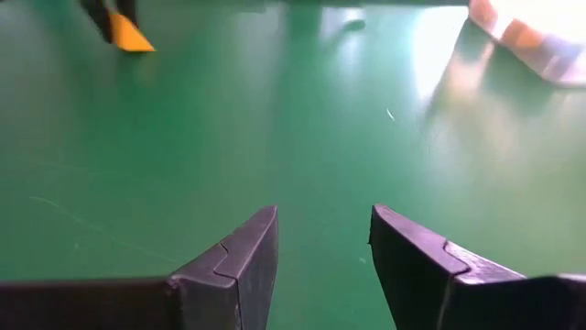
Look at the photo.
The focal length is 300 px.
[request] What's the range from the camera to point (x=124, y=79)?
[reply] It's about 26 cm away.
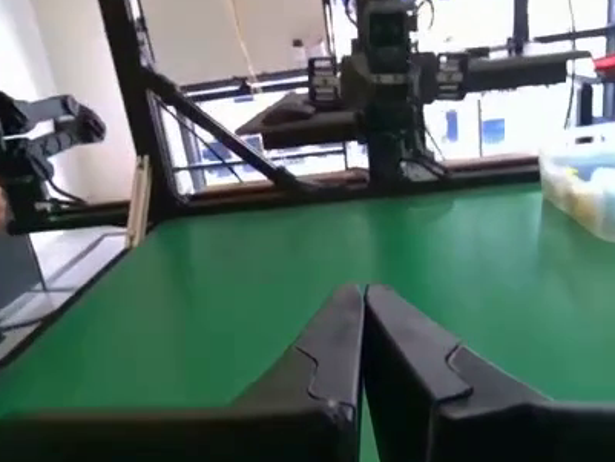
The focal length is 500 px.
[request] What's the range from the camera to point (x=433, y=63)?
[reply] It's about 55 cm away.
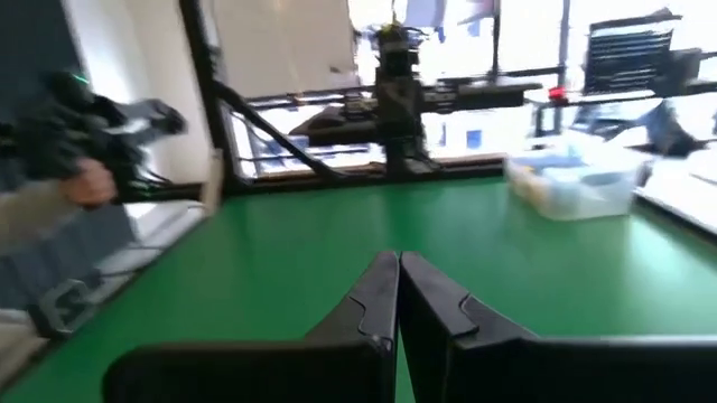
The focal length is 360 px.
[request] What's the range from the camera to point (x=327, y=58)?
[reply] It's about 326 cm away.
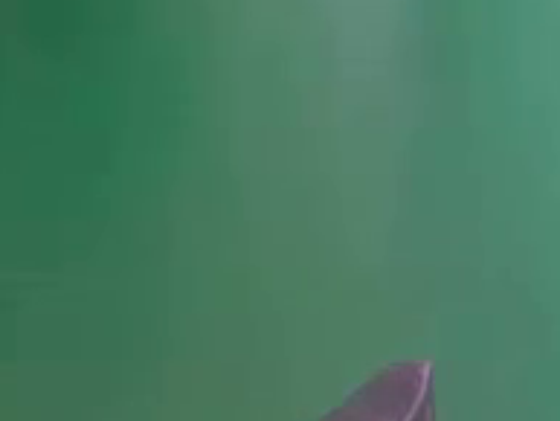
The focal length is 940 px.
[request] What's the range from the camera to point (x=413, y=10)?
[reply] It's about 25 cm away.
